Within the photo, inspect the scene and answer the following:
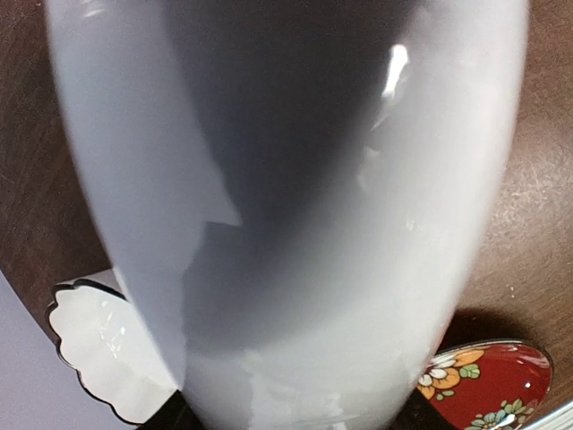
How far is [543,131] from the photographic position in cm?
11.0

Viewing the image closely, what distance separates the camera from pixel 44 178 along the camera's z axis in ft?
0.53

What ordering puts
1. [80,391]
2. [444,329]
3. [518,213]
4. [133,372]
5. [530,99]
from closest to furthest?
[530,99]
[518,213]
[444,329]
[133,372]
[80,391]

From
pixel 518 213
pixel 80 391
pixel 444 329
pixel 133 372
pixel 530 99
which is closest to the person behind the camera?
pixel 530 99

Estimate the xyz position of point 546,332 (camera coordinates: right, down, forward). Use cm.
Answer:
(17.4, 7.5, 14.8)

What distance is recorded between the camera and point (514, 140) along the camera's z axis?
115 mm

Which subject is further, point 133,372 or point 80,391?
point 80,391

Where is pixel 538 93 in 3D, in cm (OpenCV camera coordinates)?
(11.8, -6.3, 10.4)

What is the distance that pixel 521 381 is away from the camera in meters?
0.15

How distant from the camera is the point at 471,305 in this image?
0.485ft

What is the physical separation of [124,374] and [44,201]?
0.457ft

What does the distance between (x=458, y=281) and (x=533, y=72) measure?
4.49 inches

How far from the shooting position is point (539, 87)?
10.3 centimetres

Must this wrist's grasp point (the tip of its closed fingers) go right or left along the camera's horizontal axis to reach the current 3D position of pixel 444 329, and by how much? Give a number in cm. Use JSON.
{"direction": "right", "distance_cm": 8.6}

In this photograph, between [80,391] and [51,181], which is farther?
[80,391]

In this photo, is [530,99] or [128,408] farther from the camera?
[128,408]

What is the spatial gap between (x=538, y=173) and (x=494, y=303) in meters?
0.08

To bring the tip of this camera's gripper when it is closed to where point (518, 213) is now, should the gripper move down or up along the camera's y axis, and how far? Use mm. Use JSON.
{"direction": "up", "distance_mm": 58}

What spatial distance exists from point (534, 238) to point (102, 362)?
28.6 cm

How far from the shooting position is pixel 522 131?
0.11m

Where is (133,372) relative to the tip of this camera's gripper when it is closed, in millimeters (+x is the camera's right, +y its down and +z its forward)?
(-119, 56, 89)

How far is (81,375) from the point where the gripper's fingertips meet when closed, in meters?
0.17

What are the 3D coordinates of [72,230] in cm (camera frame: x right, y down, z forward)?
(-15.3, 0.4, 17.1)

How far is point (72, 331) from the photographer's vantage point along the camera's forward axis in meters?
0.15

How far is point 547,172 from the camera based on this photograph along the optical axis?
11.6 cm

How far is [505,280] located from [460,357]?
0.176ft
